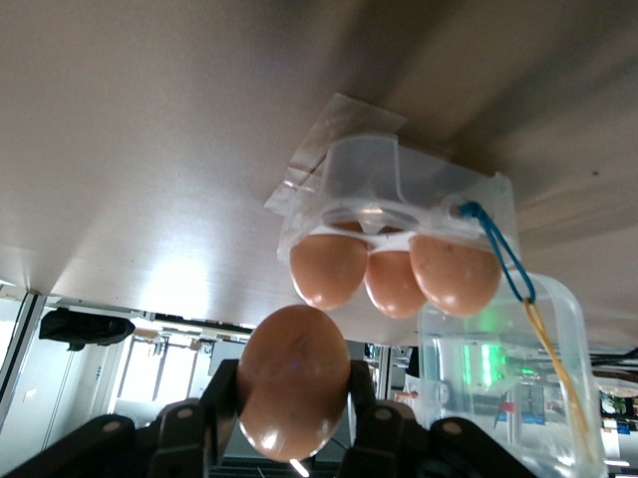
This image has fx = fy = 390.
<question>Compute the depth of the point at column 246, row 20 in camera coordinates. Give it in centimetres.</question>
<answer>Approximately 11.3 centimetres.</answer>
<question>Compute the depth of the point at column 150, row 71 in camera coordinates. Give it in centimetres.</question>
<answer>Approximately 13.9 centimetres.</answer>
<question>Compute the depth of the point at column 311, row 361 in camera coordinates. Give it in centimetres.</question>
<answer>Approximately 13.9 centimetres.</answer>
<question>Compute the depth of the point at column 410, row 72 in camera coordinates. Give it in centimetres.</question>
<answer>Approximately 12.4 centimetres.</answer>
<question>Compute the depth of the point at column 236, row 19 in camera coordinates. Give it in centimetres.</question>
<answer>Approximately 11.4 centimetres.</answer>
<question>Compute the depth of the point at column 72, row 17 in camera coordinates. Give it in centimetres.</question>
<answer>Approximately 12.0 centimetres.</answer>
